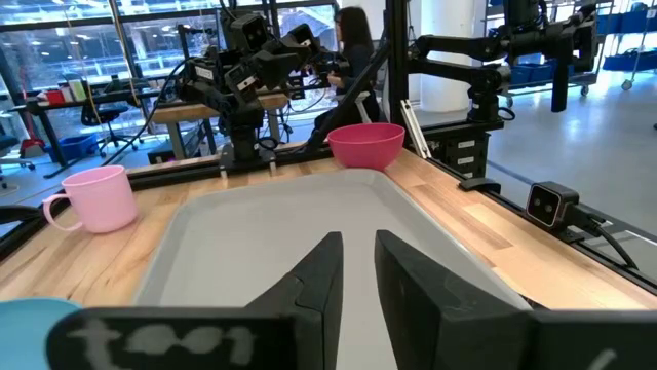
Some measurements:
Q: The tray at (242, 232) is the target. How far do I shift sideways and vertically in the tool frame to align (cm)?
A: left: 14.0cm; down: 17.2cm
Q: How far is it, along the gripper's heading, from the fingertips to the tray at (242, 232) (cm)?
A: about 33.9cm
